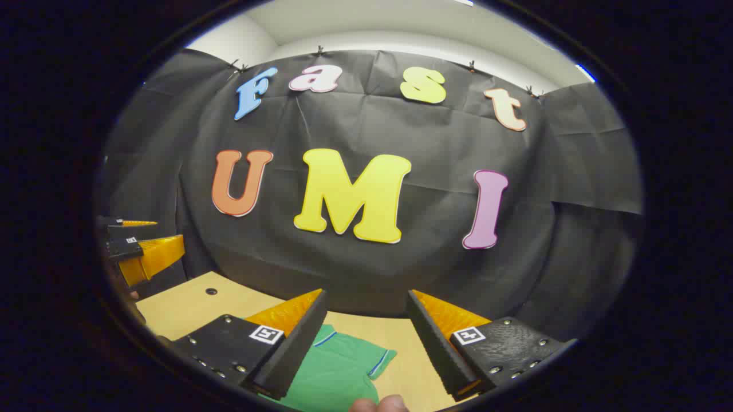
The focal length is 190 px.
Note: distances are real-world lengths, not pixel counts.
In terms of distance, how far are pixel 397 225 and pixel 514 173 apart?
52.5 cm

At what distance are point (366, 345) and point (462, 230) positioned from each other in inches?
20.16

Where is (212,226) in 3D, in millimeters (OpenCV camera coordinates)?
(-644, 71, 557)

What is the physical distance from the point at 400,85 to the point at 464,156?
42.7 cm

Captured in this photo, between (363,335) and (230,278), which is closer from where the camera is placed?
(363,335)

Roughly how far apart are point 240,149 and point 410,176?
65.7 cm

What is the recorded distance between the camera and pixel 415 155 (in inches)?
21.87

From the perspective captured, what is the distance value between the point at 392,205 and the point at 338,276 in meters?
0.32

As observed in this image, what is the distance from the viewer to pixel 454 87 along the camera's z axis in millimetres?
584

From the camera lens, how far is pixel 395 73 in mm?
594

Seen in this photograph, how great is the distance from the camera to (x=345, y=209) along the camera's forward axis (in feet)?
1.83

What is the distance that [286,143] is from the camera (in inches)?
22.64

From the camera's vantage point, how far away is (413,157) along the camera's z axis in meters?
0.56

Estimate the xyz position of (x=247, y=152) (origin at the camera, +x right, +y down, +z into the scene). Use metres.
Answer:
(-0.466, -0.256, 0.565)

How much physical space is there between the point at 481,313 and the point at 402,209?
0.65 meters

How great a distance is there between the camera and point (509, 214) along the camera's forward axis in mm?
535

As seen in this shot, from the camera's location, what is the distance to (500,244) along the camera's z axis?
543mm

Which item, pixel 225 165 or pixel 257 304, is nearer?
pixel 257 304

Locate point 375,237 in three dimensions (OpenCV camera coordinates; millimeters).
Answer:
(24, 90, 558)

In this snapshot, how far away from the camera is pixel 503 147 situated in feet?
1.78

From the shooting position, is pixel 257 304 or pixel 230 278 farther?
pixel 230 278
